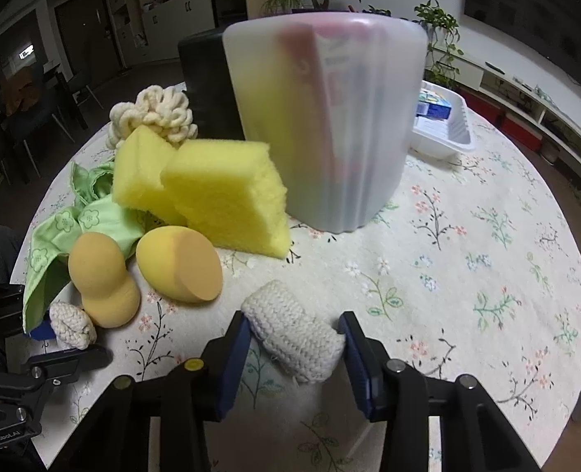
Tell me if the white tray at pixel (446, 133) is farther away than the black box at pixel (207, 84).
Yes

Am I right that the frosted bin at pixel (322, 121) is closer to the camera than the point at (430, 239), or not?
Yes

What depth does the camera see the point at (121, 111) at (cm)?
Close to 12.3 centimeters.

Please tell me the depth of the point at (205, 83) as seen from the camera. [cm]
The camera is 15.2 centimeters from the point at (205, 83).

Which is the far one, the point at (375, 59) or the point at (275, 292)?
Looks like the point at (275, 292).

